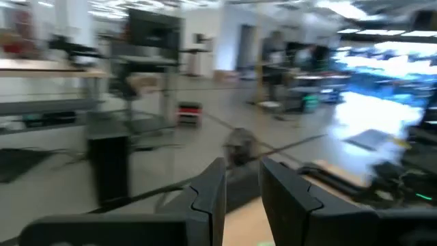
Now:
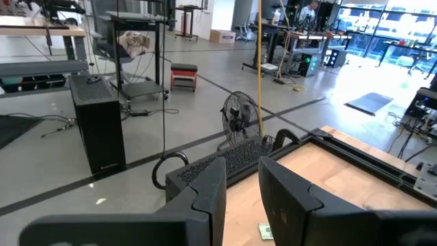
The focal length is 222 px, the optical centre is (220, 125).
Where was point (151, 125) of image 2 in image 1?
[155, 159]
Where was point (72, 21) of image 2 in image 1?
[89, 64]
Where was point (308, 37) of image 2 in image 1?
[306, 77]
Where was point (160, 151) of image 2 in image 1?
[164, 185]
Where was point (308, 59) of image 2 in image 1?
[308, 97]
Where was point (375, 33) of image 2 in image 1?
[372, 73]
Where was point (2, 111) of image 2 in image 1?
[16, 145]
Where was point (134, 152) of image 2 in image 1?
[139, 186]
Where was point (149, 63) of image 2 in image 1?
[156, 101]
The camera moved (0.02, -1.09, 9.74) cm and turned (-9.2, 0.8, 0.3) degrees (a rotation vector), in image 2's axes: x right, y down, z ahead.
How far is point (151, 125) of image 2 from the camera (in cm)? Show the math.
Same point in image 1: (155, 159)
Lens distortion: small
Without the rotation = (155, 159) rotated by (9.2, -0.8, -0.3) degrees = (152, 124)
Disparity in x = 152 - 151 = 1 px, too small to triangulate
Depth by eye ≈ 243.3 cm
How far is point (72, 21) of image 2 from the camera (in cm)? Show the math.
Same point in image 1: (89, 64)
Lens distortion: small
Without the rotation = (89, 64) rotated by (9.2, -0.8, -0.3) degrees = (76, 24)
Disparity in x = 76 - 72 = 4 px, too small to triangulate
Depth by eye ≈ 221.4 cm
